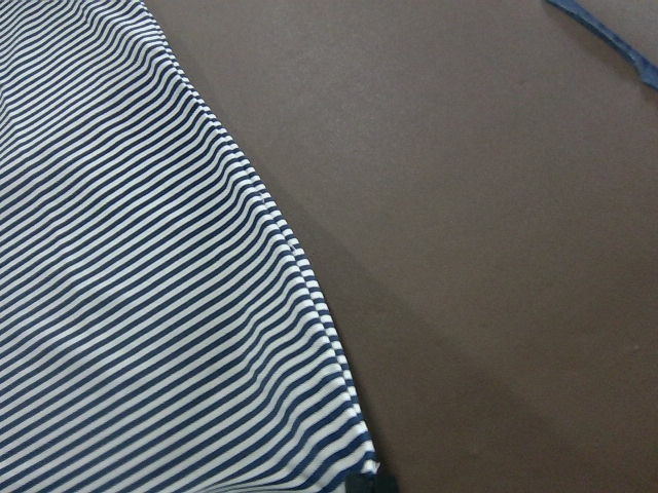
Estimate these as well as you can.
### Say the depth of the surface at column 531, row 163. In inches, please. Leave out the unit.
8.6

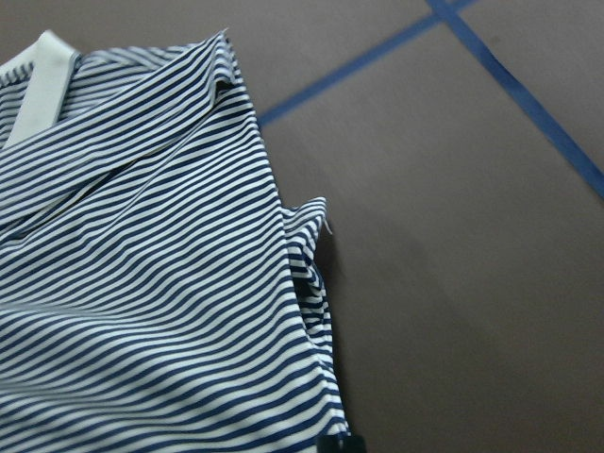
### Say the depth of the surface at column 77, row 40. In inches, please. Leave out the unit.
13.9

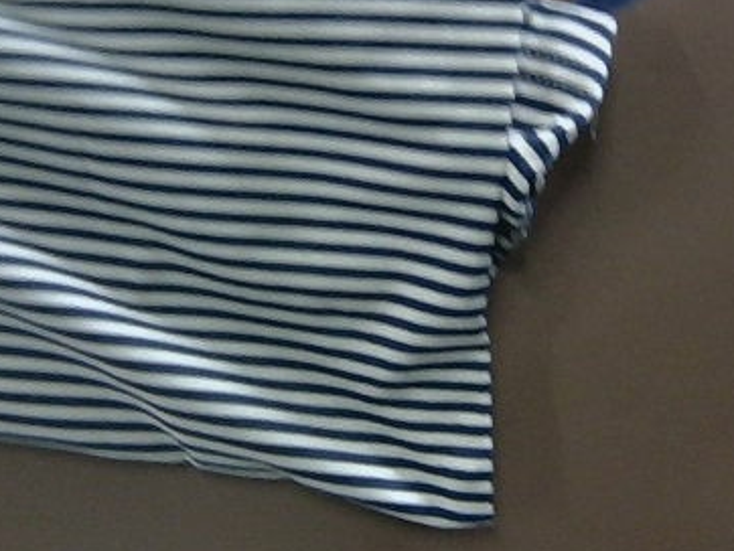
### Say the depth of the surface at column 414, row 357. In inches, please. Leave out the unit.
10.5

